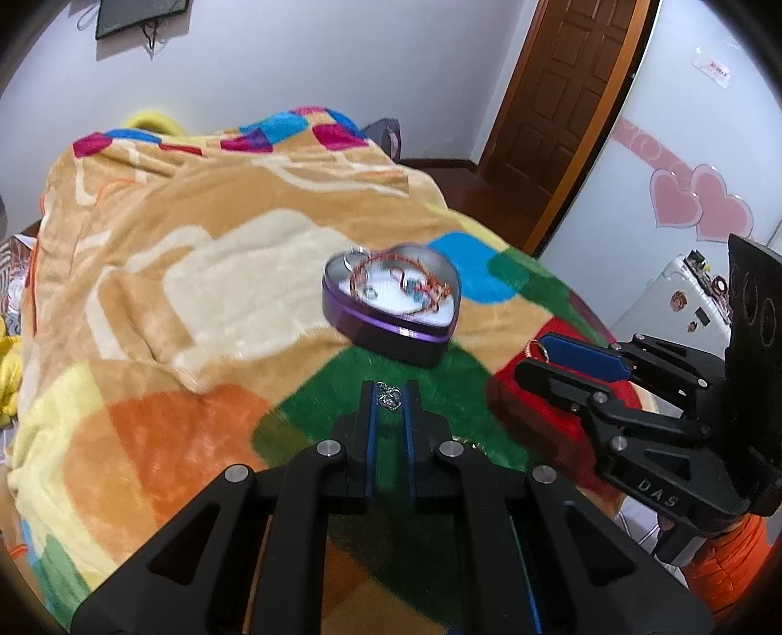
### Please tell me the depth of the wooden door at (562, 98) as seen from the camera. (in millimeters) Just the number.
1209

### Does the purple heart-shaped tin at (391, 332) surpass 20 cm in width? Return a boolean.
False

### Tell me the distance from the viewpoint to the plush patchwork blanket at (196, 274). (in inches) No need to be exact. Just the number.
8

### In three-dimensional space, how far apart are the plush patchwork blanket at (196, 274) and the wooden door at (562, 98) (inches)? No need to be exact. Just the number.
78

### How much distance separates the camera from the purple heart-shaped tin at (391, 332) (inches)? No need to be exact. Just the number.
7

